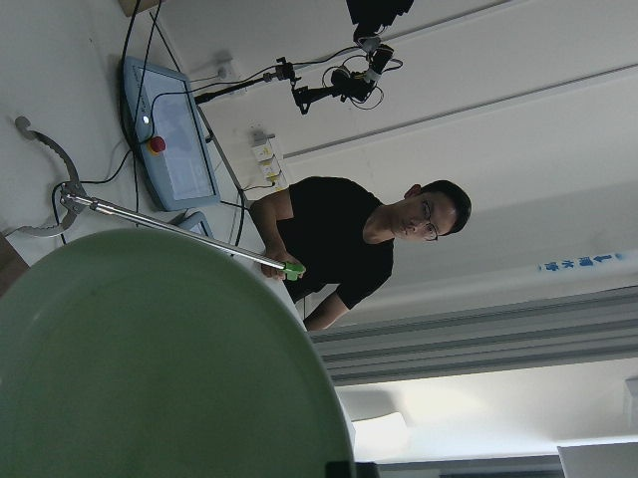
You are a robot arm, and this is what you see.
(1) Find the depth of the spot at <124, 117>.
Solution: That's 84.5 cm.
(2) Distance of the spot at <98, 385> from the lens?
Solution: It's roughly 18.5 cm from the lens.
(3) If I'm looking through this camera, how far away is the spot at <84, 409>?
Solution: 18.3 cm or so.
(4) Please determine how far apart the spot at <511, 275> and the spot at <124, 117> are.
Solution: 224.3 cm or so.
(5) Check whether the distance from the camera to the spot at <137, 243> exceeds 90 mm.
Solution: yep
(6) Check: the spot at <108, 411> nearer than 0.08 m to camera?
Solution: nope
